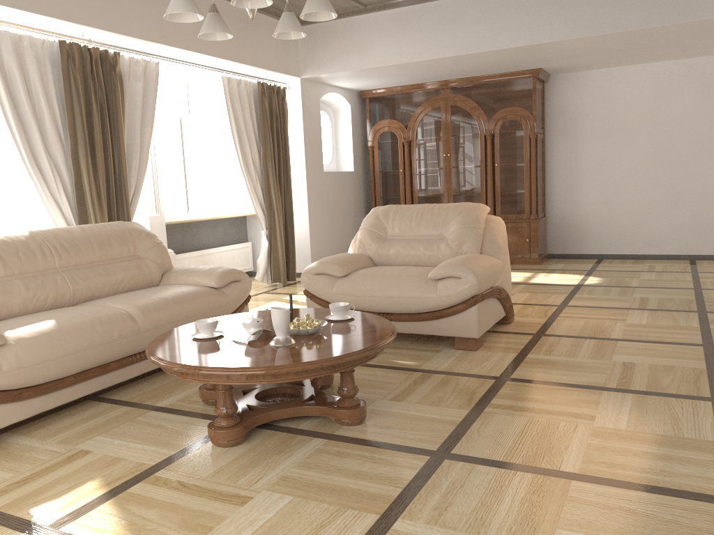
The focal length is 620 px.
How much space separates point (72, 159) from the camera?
4.51m

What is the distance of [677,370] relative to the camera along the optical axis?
3300mm

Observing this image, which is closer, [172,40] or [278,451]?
[278,451]

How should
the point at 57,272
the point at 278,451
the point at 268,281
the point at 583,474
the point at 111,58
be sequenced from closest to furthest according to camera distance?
the point at 583,474 < the point at 278,451 < the point at 57,272 < the point at 111,58 < the point at 268,281

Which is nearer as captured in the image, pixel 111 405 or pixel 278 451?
pixel 278 451

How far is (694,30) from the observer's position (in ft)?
18.4

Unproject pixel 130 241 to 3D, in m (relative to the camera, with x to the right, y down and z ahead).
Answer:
(-1.52, -0.17, 4.14)

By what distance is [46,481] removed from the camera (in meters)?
2.37

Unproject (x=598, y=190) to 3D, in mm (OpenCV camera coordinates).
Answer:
(2977, -949, 7618)

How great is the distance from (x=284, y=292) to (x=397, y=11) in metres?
3.13

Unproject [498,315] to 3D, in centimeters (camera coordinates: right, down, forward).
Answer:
(97, 33, 427)

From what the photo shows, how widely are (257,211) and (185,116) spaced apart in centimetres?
134

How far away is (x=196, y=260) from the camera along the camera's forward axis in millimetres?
6684

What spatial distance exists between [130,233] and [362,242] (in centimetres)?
167

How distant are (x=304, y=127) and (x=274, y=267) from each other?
1670mm

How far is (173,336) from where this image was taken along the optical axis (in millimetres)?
2969

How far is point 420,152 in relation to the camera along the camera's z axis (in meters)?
8.01

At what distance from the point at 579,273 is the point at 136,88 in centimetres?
476

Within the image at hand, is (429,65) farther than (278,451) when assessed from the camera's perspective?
Yes

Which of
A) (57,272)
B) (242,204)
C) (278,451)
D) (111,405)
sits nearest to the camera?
(278,451)

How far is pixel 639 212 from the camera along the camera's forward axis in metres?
7.44

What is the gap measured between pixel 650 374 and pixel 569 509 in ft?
5.11

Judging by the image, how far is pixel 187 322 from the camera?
12.1 feet
